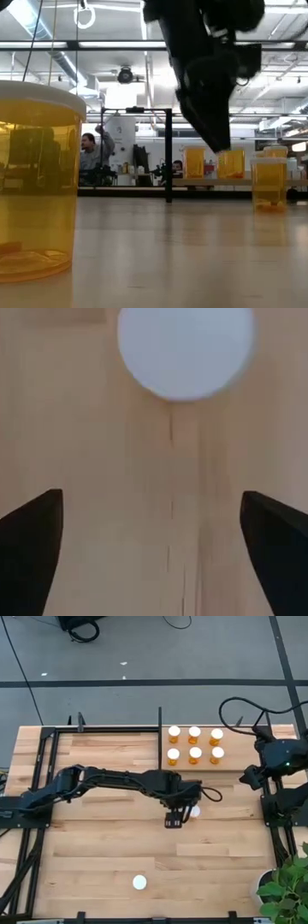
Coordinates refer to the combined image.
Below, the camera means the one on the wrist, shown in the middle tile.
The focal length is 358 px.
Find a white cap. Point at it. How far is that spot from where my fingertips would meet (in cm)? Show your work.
Where the fingertips would meet: pixel (159, 510), depth ≈ 11.0 cm
White cap: pixel (187, 331), depth ≈ 11.3 cm
Forward = object depth - fingertip depth = 11.3 - 11.0 = 0.3 cm
Right of the fingertips ≈ 0.9 cm
Down from the fingertips ≈ -5.6 cm
Distance = √(forward² + right² + down²) = √(0.3² + 0.9² + (-5.6)²) = 5.7 cm
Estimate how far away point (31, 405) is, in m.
0.19
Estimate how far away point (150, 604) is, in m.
0.19
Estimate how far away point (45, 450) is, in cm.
18.6
